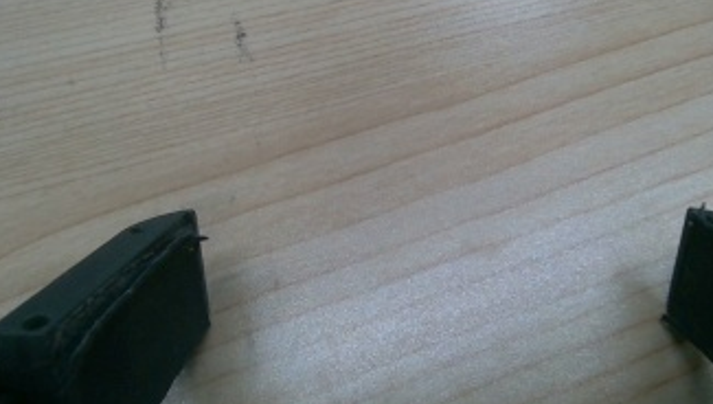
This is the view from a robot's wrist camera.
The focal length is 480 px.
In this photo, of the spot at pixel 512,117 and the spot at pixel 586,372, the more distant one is the spot at pixel 512,117.
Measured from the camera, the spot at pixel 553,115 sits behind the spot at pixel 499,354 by 2.3 cm.
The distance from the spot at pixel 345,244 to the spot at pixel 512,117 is 5.2 cm.
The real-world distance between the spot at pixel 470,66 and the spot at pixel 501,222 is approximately 4.4 cm.
